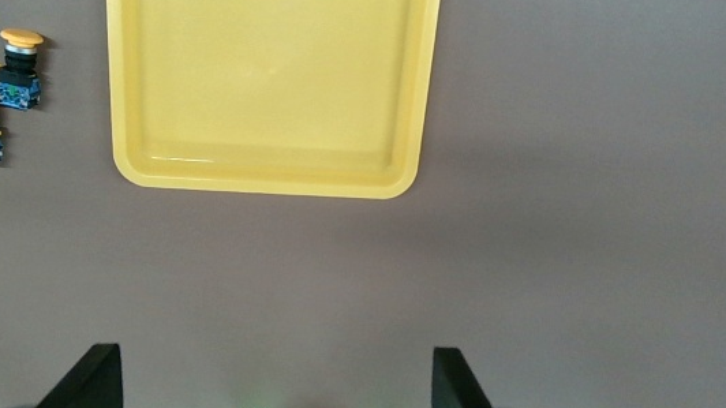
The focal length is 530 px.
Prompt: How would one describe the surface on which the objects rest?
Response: The surface is plain grey and bears no bold pattern.

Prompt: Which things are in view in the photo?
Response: The photo shows a yellow tray, a small object with an orange-yellow top and a blue patterned base, a sliver of something at the left edge, and two dark gripper fingers on a grey surface.

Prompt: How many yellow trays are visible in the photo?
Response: One yellow tray

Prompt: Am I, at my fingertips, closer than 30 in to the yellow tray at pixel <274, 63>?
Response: Yes.

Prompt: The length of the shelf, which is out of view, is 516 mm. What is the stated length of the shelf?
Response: 516 mm

